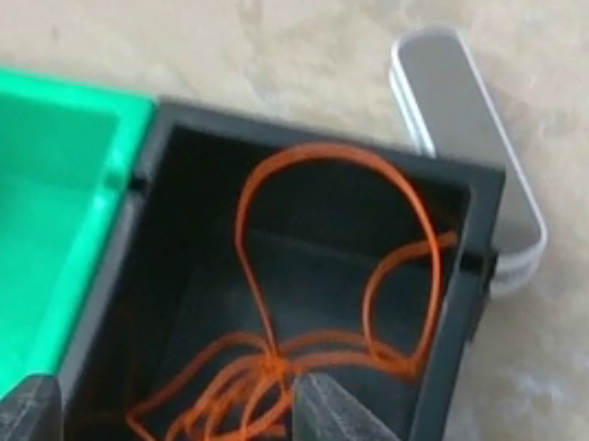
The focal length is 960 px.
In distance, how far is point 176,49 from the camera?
0.441 meters

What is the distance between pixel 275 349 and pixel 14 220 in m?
0.131

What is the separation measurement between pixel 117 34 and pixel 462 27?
156 mm

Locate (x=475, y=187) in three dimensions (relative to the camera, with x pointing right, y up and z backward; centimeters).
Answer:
(5.6, 1.0, -31.2)

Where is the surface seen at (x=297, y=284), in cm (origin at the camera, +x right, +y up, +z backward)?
(0.0, -2.6, -38.3)

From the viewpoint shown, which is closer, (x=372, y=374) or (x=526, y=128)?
(x=372, y=374)

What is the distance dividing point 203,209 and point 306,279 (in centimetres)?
5.0

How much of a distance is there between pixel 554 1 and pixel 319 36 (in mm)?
102

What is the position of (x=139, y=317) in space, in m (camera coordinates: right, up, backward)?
(-0.055, -0.034, -0.334)

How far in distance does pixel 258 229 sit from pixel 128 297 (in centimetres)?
8.4

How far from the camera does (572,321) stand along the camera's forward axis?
14.73 inches

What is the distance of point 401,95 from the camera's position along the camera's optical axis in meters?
0.387

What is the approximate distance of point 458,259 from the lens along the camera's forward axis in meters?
0.303

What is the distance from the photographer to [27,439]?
109mm

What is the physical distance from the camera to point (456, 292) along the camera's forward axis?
29.8 centimetres

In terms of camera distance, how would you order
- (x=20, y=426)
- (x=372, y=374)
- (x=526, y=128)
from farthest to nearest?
(x=526, y=128) → (x=372, y=374) → (x=20, y=426)

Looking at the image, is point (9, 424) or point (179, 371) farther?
point (179, 371)

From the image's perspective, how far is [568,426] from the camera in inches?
14.05

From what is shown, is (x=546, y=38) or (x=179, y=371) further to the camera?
(x=546, y=38)

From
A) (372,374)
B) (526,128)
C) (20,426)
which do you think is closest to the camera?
(20,426)

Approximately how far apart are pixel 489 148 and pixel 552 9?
0.103 meters

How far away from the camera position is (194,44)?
0.441 meters

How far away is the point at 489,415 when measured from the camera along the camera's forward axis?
360 mm
